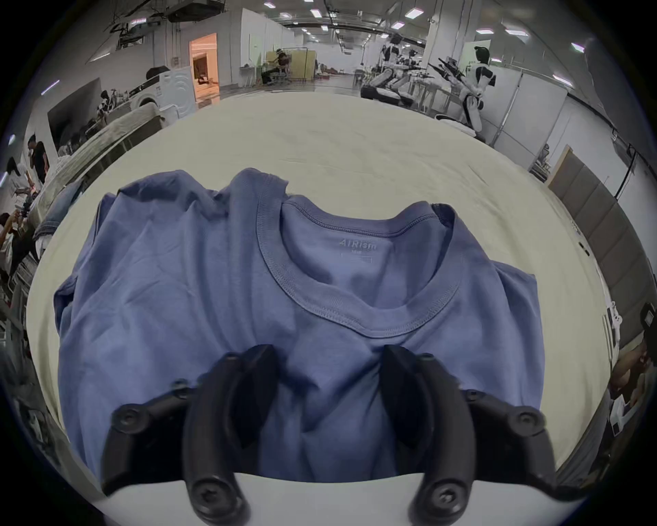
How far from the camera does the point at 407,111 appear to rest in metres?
0.590

